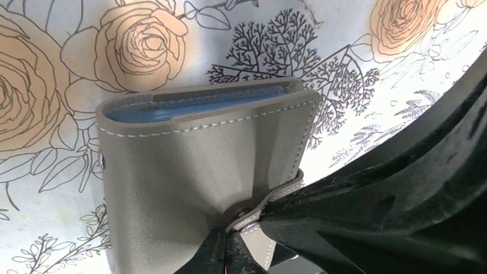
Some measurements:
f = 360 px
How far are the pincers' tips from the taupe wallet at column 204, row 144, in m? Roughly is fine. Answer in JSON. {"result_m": 0.05}
